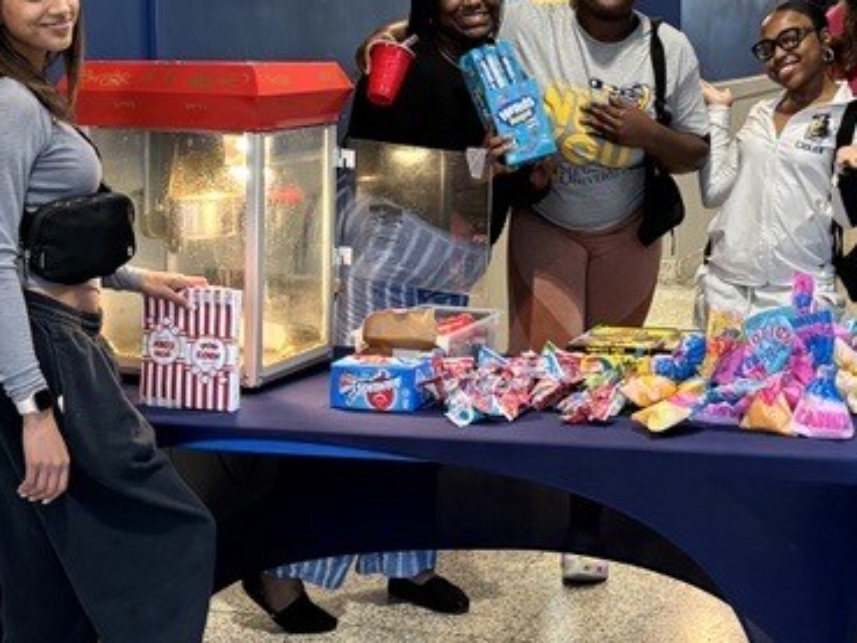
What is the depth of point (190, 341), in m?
2.920
